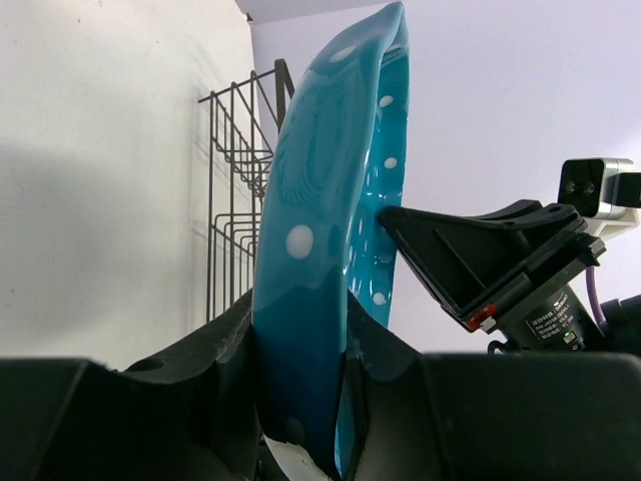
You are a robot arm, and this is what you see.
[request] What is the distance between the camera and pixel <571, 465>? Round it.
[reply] 0.03 m
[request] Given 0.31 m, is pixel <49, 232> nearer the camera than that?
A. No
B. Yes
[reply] B.
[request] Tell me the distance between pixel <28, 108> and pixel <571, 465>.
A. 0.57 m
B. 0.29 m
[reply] B.
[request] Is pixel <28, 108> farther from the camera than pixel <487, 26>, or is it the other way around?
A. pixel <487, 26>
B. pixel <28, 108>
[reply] A.
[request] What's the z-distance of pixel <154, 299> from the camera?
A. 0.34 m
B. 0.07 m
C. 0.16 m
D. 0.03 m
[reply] A.
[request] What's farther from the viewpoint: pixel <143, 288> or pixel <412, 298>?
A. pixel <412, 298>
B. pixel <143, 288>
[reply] A.
